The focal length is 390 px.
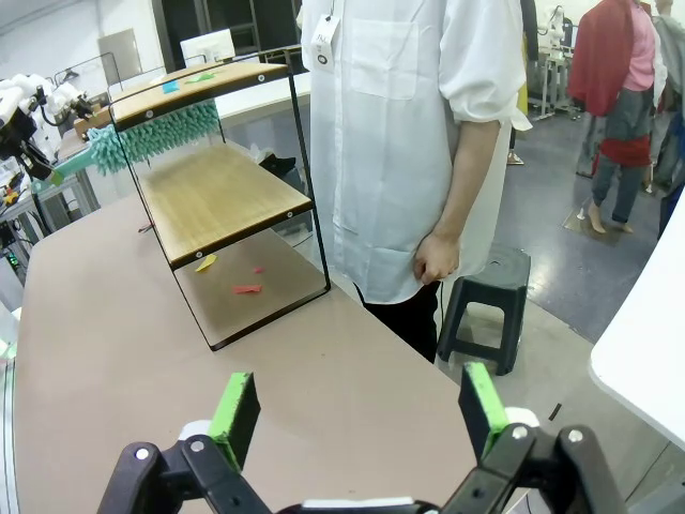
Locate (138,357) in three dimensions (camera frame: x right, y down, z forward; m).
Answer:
(-0.317, 0.141, 0.531)

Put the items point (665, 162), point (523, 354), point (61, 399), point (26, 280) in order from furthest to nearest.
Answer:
point (665, 162) > point (523, 354) > point (26, 280) > point (61, 399)

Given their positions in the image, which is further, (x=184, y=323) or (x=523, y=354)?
(x=523, y=354)

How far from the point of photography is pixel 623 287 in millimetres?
1644

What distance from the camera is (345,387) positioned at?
0.463 metres

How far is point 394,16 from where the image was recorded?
1.634 feet

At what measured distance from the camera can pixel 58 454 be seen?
0.389 metres

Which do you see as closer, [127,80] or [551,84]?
[551,84]

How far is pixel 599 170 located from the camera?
6.169 feet

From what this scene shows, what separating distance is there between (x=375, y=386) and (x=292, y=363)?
116 mm

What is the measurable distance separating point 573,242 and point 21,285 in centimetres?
348.3

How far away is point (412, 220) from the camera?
0.696 meters

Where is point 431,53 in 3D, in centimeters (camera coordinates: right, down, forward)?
(13.4, -32.0, 50.9)

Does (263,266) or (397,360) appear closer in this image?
(397,360)

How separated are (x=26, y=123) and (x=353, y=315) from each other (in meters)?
0.630

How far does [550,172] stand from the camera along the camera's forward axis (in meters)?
2.734

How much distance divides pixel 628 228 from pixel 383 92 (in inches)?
91.26

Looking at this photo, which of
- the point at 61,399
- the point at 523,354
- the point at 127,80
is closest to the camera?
the point at 61,399

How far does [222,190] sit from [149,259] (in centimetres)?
29.7

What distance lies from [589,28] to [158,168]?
2.095 meters

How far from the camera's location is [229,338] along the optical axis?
544 millimetres

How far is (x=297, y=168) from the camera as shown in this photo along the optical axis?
2355mm

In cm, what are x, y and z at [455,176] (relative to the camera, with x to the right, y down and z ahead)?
(19.3, -15.4, 63.3)
